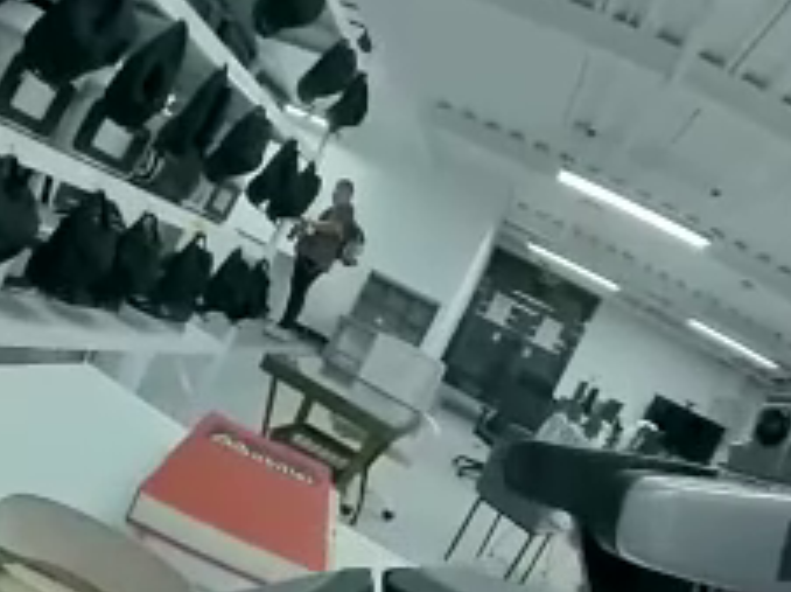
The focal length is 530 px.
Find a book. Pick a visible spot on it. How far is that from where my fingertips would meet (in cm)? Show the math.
Where the fingertips would meet: at (406, 555), depth ~ 11.0 cm
Book: at (243, 492), depth ~ 48.4 cm
Forward = object depth - fingertip depth = 48.4 - 11.0 = 37.4 cm
Right of the fingertips ~ -12.9 cm
Down from the fingertips ~ 11.9 cm
Straight-line distance = sqrt(forward**2 + right**2 + down**2) = sqrt(37.4**2 + (-12.9)**2 + 11.9**2) = 41.3 cm
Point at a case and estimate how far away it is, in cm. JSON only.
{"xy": [50, 572], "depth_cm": 29.6}
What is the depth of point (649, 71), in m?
2.30
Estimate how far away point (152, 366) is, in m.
2.43
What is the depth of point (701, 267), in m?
4.01
